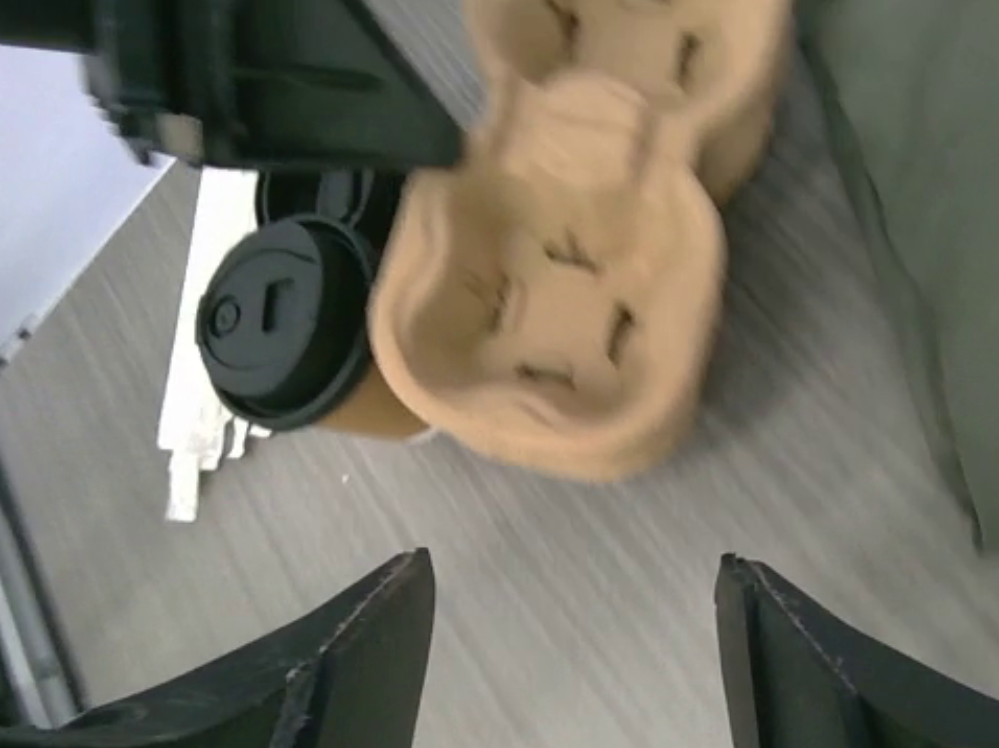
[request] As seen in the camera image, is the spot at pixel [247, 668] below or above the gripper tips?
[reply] below
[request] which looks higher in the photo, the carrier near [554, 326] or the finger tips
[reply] the carrier near [554, 326]
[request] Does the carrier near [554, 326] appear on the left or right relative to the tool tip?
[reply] left
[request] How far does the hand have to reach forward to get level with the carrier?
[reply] 0.152 m
